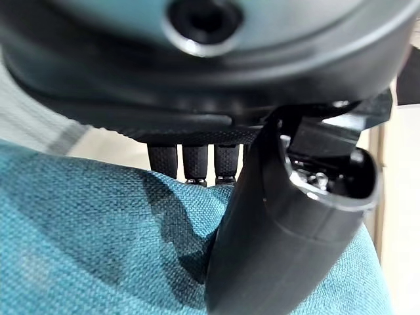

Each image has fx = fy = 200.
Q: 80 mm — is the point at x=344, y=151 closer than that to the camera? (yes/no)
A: yes
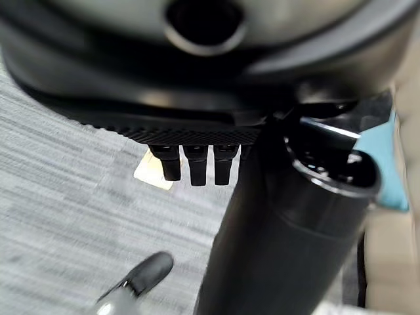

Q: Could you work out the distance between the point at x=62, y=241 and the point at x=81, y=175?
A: 194 mm
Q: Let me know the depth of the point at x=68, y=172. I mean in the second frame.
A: 613 mm
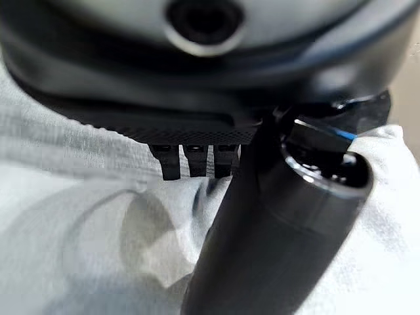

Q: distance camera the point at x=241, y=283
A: 73 mm
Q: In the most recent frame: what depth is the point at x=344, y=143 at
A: 60 mm
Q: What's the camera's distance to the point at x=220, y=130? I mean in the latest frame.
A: 74 mm
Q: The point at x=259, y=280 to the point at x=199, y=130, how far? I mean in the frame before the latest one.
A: 55 mm
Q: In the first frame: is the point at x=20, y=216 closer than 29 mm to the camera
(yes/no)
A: no
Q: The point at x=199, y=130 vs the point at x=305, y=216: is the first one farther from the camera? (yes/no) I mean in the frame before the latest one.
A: yes
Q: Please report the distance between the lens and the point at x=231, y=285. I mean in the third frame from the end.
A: 68 mm
